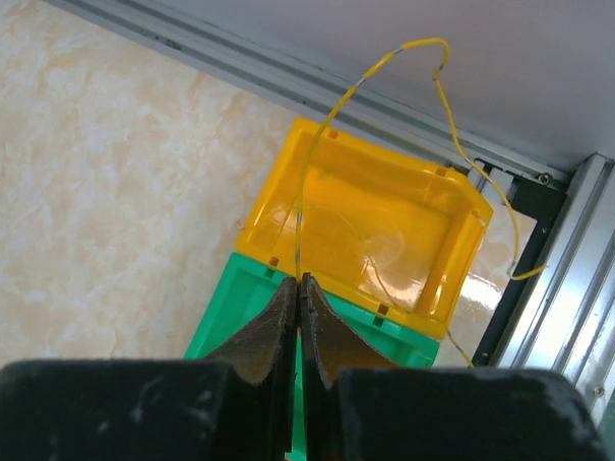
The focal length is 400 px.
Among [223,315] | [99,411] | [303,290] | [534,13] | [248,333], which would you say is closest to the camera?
[99,411]

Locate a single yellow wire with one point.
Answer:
(390, 55)

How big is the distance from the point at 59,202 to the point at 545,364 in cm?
50.6

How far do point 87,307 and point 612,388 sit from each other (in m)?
0.488

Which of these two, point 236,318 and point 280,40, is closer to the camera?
point 236,318

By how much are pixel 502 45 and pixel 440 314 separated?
0.211 metres

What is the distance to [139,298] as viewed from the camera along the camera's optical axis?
401 mm

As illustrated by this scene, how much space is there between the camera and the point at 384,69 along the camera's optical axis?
399 mm

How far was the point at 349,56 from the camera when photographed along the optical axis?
410mm

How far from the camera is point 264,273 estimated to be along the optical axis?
0.306m

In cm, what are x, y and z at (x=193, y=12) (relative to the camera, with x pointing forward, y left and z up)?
(47.9, 13.8, 26.4)

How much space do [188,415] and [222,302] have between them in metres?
0.286

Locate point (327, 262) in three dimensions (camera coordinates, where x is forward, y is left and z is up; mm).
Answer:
(375, -19, -30)

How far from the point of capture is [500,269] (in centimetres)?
35.8

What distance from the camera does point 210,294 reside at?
39.1 centimetres

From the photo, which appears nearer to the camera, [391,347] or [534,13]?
[534,13]

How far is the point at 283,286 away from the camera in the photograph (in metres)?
0.130

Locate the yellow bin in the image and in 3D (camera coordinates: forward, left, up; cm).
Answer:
[391, 228], at (37.4, -7.9, 0.1)

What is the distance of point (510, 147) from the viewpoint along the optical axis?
0.406 m
